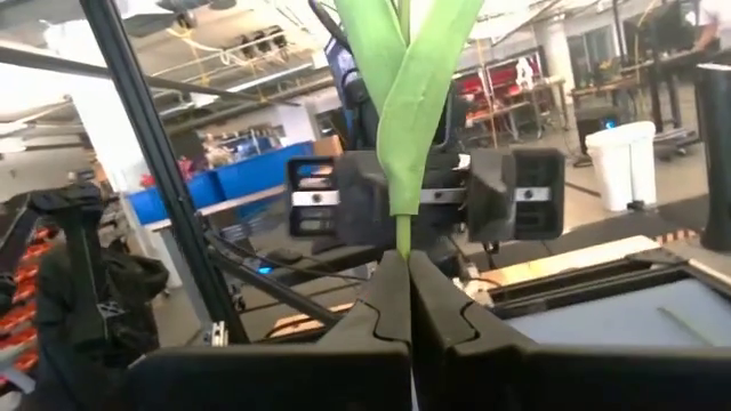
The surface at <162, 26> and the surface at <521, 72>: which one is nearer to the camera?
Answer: the surface at <162, 26>
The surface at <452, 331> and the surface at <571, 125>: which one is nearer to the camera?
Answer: the surface at <452, 331>
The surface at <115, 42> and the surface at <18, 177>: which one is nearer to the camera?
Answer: the surface at <115, 42>
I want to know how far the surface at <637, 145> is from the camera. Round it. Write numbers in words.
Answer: two hundred eighty-five centimetres
